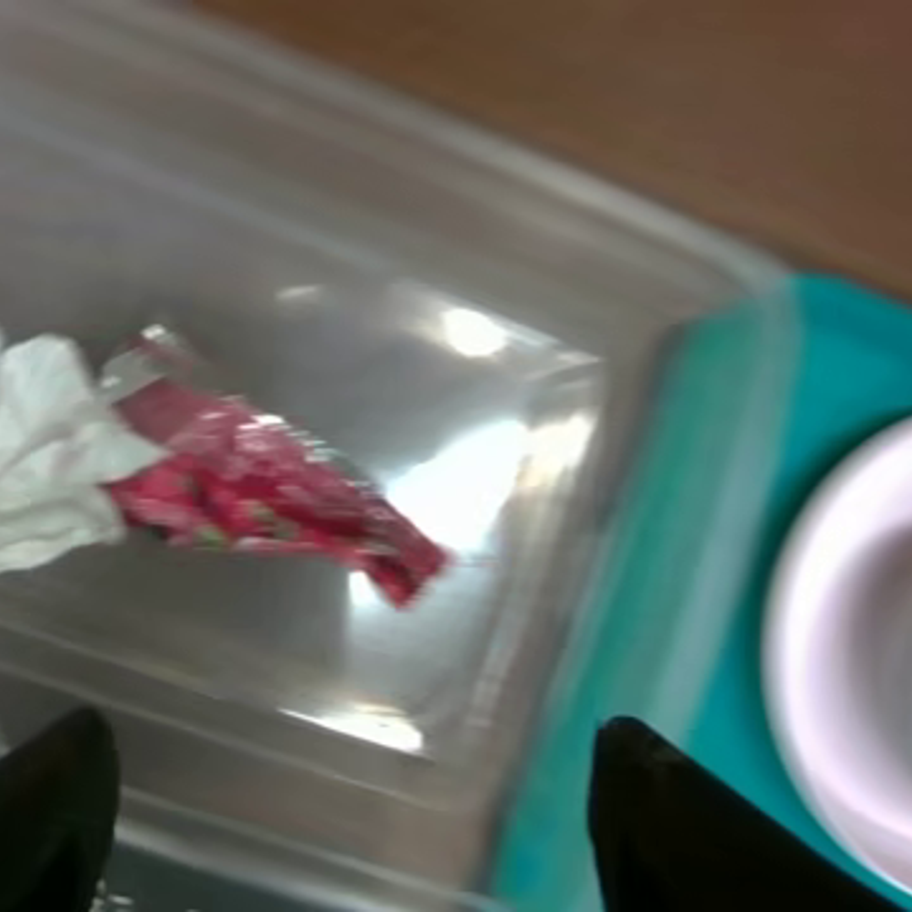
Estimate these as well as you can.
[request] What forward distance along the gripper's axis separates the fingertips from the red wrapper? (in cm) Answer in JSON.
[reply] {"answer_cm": 16.1}
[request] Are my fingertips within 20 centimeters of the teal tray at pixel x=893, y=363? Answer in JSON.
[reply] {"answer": false}
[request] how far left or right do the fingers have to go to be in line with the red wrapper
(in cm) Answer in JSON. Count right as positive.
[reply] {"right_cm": -3.4}
